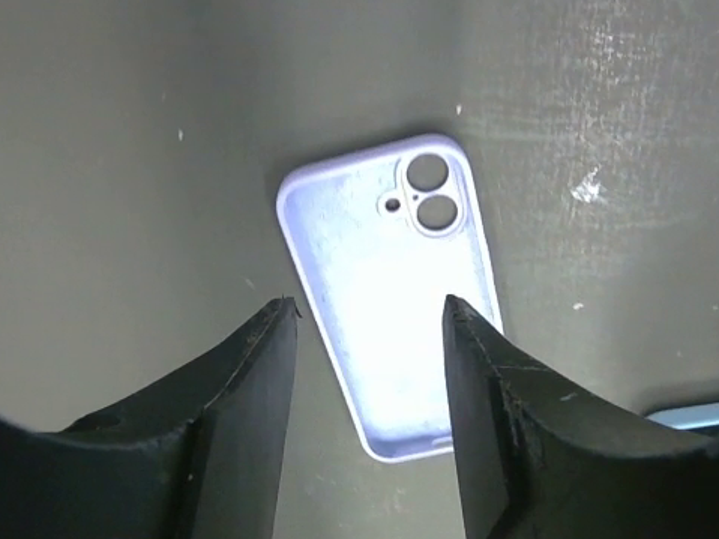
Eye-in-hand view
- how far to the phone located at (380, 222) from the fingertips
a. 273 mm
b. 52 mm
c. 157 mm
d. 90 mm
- d
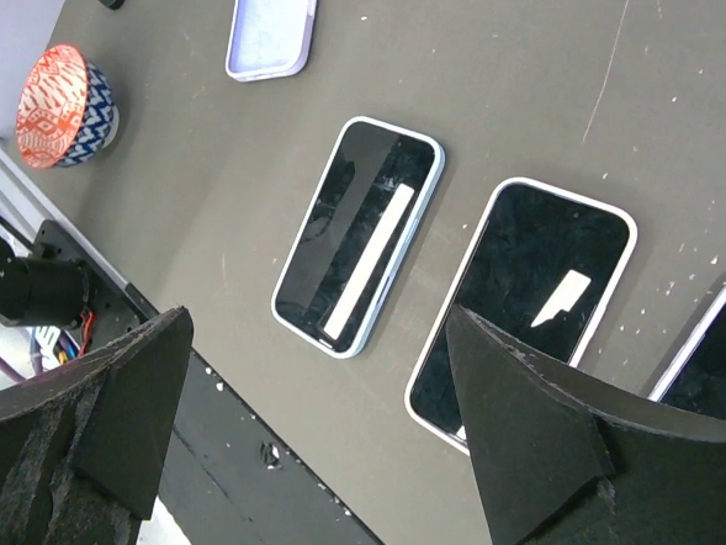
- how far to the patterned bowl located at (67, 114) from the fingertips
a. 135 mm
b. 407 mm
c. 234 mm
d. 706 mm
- b
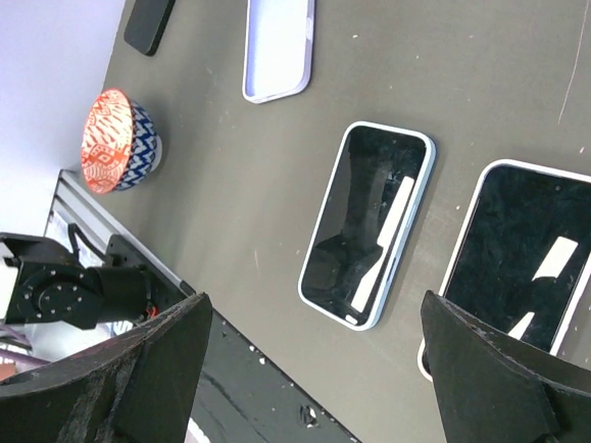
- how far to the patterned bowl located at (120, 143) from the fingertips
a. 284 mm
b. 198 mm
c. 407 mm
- c
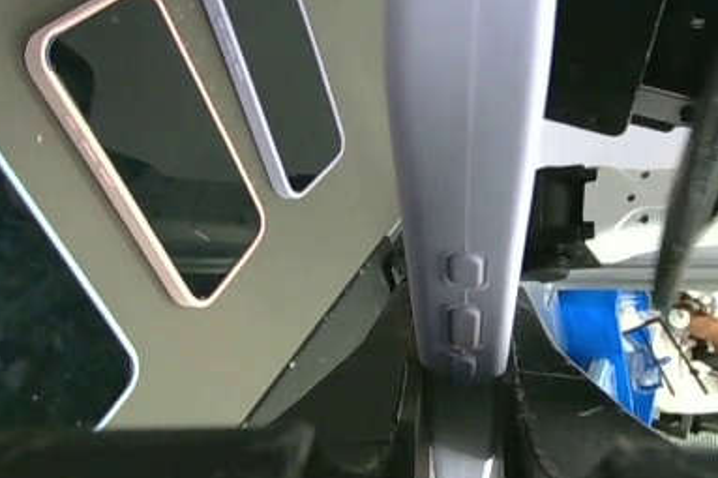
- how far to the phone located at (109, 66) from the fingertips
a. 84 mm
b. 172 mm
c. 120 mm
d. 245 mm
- d
